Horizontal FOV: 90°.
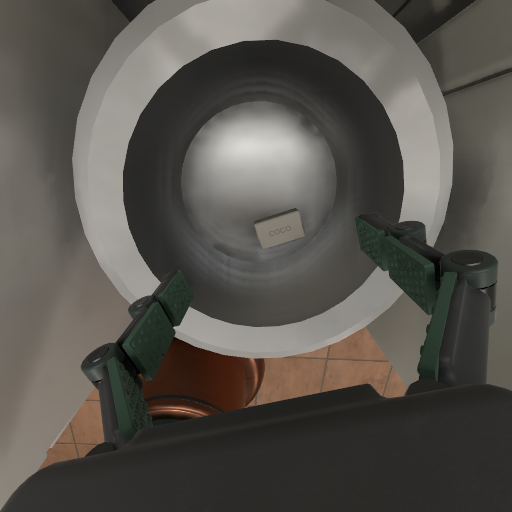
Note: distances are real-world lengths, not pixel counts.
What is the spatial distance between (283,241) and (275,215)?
2.07 inches

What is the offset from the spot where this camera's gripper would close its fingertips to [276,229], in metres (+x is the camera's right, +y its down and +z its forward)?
(0.030, -0.056, 0.311)

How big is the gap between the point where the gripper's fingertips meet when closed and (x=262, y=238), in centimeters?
32.0

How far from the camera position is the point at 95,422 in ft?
4.219

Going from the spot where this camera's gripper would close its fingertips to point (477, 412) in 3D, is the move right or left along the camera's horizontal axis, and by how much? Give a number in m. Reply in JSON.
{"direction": "right", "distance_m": 0.022}

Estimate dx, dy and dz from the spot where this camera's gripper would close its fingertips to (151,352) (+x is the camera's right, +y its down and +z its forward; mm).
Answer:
(-60, 43, -43)

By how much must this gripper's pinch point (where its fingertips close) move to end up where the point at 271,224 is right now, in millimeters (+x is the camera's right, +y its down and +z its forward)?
(21, -65, 309)

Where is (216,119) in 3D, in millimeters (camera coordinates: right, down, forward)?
(-70, -241, 449)

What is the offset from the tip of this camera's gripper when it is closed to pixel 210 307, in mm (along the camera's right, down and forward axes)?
(-69, 63, 168)

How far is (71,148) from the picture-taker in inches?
12.11

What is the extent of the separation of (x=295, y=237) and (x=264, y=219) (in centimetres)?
6.9

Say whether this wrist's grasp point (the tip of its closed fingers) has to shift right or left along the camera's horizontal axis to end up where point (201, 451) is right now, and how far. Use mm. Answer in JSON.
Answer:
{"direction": "left", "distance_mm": 17}

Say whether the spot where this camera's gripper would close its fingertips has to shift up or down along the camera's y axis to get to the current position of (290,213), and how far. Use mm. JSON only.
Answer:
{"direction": "up", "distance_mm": 85}

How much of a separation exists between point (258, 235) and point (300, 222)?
0.272 ft

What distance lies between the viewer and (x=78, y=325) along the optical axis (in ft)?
1.112

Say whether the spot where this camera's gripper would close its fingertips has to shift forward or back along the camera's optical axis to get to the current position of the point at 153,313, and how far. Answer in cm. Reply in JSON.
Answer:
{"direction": "back", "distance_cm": 3.2}

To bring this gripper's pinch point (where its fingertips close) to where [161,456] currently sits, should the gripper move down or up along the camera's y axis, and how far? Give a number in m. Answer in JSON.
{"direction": "down", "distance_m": 0.029}

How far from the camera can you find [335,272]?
14.64 inches

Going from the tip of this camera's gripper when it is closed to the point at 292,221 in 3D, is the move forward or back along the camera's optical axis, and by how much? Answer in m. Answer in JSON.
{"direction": "forward", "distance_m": 0.307}

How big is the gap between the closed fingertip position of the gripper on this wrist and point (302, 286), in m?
0.242
